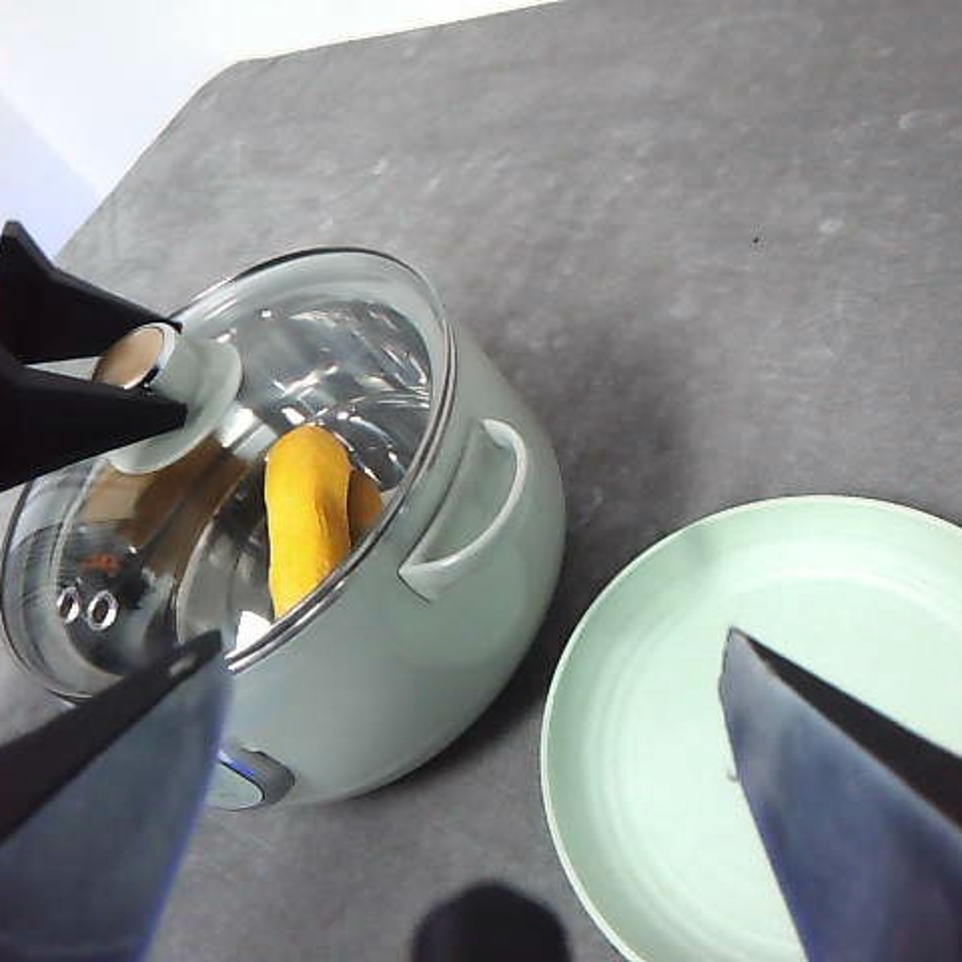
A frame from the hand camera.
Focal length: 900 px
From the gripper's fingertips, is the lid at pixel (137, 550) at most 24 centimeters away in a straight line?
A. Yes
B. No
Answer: B
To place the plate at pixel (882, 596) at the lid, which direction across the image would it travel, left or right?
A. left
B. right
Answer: A
